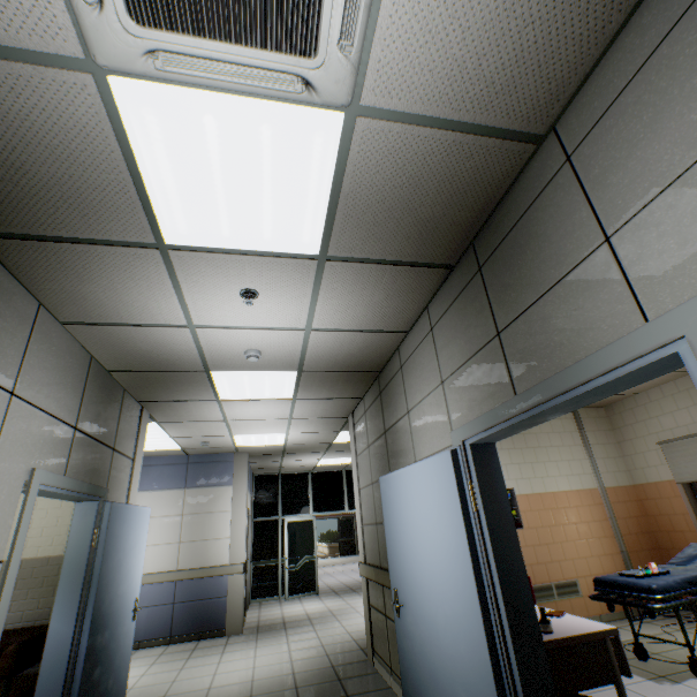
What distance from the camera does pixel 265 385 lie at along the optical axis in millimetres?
4590

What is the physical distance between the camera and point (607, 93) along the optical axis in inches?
60.0

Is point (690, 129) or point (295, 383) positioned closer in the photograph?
point (690, 129)

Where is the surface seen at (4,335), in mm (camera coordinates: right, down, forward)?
(-2203, -80, 2394)

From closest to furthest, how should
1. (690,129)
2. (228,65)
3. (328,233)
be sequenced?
(690,129) → (228,65) → (328,233)

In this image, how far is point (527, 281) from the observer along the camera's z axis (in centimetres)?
198

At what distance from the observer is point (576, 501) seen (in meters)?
6.14

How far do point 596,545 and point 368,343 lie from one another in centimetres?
543

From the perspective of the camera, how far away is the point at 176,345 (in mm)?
3478

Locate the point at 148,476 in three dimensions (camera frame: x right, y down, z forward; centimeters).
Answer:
(-410, 262, 757)

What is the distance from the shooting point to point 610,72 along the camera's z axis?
59.7 inches

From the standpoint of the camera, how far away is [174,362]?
3804mm

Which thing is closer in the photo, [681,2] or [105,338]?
[681,2]

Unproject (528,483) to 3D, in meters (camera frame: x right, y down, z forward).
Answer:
(3.03, 2.27, 6.12)

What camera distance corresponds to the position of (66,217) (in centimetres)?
207

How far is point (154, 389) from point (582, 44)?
4.71m

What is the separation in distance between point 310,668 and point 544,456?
15.8 feet

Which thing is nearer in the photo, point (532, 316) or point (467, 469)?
point (532, 316)

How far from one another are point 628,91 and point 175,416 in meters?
5.75

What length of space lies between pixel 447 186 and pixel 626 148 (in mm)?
831

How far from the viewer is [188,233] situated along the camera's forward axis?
2.24 meters

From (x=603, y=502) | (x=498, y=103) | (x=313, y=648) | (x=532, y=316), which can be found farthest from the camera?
(x=603, y=502)

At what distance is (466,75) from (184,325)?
2684mm
